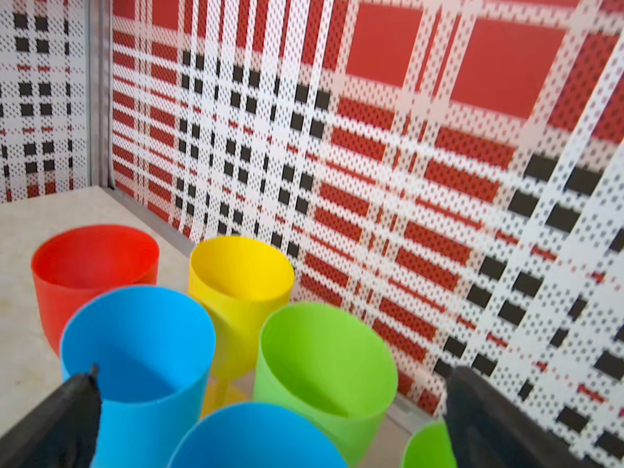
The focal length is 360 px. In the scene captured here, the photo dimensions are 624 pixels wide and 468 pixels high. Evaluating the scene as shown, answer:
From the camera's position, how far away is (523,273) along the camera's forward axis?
37.6cm

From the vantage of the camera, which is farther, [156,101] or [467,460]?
[156,101]

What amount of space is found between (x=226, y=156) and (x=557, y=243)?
41.4cm

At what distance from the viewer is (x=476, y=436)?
9.3 centimetres

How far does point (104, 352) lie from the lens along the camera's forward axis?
0.22 meters

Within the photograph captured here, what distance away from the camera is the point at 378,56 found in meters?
0.38

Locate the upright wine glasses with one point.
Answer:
(139, 343)

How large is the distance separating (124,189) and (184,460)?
67.2 cm

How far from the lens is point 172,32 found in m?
0.51

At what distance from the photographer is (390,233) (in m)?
0.44

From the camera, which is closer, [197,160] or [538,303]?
[538,303]

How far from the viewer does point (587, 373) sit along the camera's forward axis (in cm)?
37.4

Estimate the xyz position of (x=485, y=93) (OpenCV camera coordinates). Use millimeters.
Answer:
(156, -121, 340)

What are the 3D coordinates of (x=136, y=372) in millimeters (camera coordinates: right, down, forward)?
(-122, 89, 243)

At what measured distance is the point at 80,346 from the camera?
0.20 m

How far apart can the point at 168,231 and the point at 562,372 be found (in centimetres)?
57.2

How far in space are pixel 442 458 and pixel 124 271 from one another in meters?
0.25

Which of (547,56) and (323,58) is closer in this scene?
(547,56)
